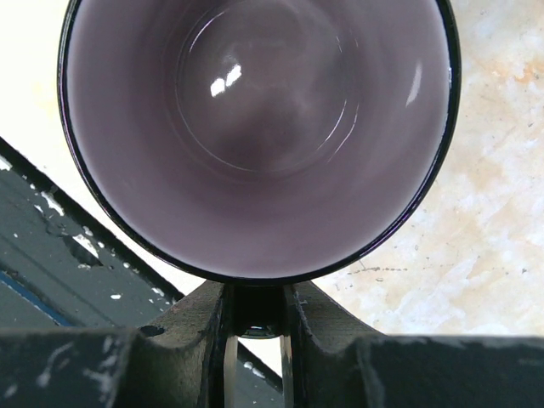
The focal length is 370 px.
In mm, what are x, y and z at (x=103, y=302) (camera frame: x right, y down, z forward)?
(-101, 59, 217)

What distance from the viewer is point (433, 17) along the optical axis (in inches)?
3.36

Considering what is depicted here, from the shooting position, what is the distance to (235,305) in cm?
8.9

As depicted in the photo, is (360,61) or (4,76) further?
(4,76)

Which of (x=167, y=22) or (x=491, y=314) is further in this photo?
(x=491, y=314)

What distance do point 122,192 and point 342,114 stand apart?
87 millimetres

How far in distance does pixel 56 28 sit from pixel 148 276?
0.434ft

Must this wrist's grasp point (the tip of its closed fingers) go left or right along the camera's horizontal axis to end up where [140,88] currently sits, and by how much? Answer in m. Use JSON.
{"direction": "left", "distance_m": 0.037}

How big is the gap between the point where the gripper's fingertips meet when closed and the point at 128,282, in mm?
104

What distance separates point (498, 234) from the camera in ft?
0.632

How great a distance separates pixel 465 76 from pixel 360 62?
6.6 centimetres

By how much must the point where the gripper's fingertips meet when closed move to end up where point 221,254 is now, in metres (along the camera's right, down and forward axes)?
(-0.010, -0.007, -0.043)

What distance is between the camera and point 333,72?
14.3 centimetres

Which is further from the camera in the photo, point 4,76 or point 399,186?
point 4,76

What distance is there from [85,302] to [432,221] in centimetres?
20.3

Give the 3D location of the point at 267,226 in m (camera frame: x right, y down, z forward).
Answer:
(-0.002, 0.007, 0.118)

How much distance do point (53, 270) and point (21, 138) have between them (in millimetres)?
76

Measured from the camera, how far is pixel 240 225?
0.118 m

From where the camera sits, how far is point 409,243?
19.7 cm

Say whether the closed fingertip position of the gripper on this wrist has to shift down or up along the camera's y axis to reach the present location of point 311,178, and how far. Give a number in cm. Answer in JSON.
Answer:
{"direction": "up", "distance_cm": 3.1}

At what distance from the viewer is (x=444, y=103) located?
0.288 ft

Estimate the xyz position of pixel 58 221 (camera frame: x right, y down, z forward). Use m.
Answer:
(-0.117, 0.010, 0.199)

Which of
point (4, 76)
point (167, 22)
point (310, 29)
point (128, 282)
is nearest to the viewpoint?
point (167, 22)

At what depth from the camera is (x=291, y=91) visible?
147 mm

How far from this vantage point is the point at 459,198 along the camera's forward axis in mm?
185

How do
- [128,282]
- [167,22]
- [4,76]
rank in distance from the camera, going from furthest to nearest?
[128,282] → [4,76] → [167,22]
